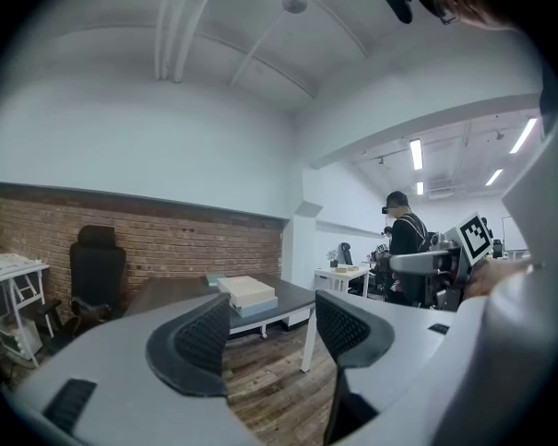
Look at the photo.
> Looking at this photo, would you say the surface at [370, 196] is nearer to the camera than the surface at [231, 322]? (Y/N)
N
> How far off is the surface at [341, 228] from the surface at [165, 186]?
288 cm
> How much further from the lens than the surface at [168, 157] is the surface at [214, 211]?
37 cm
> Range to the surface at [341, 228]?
272 cm
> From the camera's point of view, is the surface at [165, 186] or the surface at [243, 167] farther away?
the surface at [243, 167]
